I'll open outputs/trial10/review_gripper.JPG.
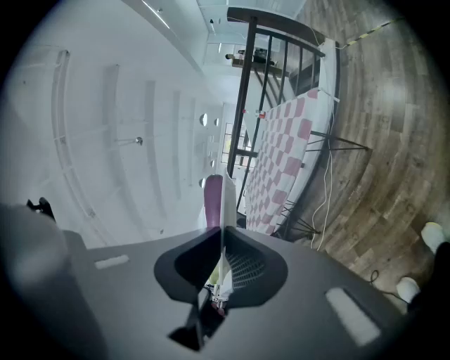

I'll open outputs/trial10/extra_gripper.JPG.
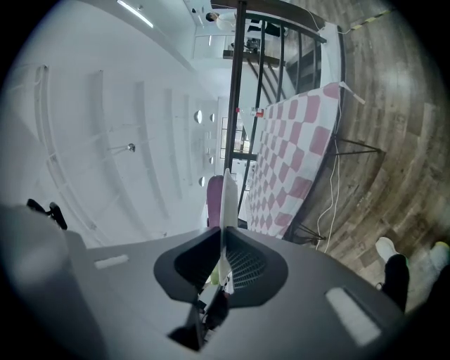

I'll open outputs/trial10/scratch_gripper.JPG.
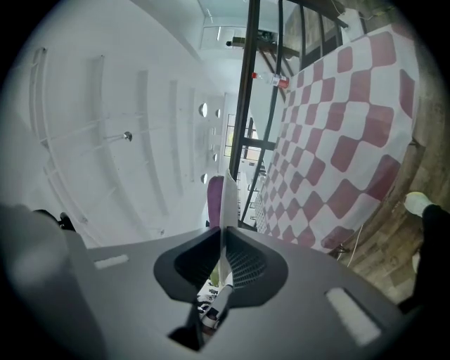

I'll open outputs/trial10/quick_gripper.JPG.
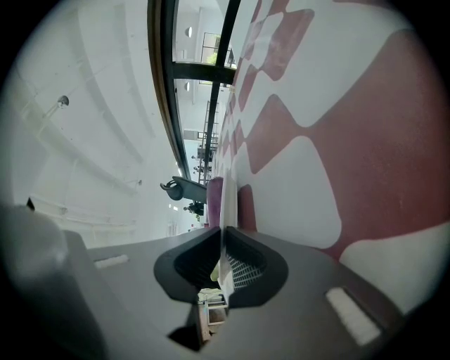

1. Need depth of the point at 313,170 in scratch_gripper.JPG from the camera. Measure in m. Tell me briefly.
Depth: 0.304 m.
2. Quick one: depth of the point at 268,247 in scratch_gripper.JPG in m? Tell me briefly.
Somewhere near 0.067 m.
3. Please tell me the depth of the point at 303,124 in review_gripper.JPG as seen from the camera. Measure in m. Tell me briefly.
0.377 m or so.
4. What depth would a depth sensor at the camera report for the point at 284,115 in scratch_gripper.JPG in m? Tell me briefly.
Around 0.551 m.
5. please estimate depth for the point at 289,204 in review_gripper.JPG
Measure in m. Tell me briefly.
Depth: 1.246 m.
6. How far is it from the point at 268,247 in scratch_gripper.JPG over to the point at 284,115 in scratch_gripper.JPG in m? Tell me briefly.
They're about 0.733 m apart.
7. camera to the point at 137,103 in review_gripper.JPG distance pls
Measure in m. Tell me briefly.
It's 2.168 m away.
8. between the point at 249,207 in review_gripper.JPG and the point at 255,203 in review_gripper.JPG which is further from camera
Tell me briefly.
The point at 249,207 in review_gripper.JPG is the more distant one.
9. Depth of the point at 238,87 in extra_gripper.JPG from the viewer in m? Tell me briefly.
Around 0.716 m.
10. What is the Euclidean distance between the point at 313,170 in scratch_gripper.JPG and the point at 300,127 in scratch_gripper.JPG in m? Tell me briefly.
0.227 m or so.
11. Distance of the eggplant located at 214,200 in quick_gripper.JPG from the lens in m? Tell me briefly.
0.163 m from the camera.
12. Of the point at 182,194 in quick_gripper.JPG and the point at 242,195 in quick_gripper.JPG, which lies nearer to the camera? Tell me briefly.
Pretty sure it's the point at 242,195 in quick_gripper.JPG.
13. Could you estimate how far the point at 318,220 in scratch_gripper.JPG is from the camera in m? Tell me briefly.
That's 0.245 m.
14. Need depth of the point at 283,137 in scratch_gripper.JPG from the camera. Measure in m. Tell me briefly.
Roughly 0.567 m.
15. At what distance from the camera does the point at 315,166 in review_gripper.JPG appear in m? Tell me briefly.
Approximately 1.010 m.
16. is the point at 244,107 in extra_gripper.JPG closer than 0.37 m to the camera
no
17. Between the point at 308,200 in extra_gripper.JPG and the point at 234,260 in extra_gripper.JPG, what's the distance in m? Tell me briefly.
Looks like 1.395 m.
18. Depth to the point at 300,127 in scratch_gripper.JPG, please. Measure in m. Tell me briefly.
Its depth is about 0.394 m.
